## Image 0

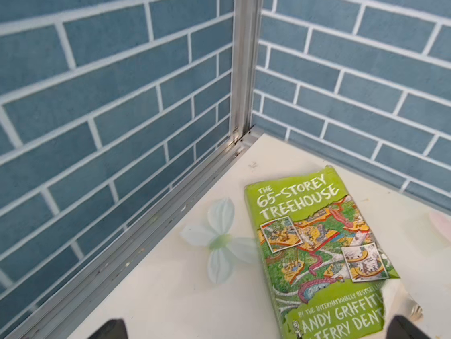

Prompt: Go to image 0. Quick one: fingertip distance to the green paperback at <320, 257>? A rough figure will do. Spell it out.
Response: twenty-one centimetres

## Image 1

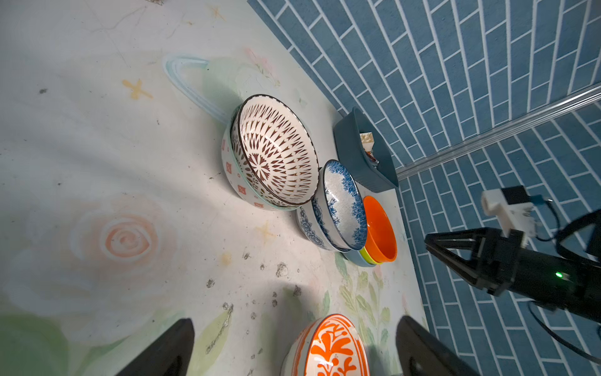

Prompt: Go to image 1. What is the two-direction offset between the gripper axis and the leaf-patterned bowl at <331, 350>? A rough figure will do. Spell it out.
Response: right: five centimetres, down: seventeen centimetres

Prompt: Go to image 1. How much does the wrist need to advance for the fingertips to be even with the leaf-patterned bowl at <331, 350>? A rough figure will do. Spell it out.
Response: nine centimetres

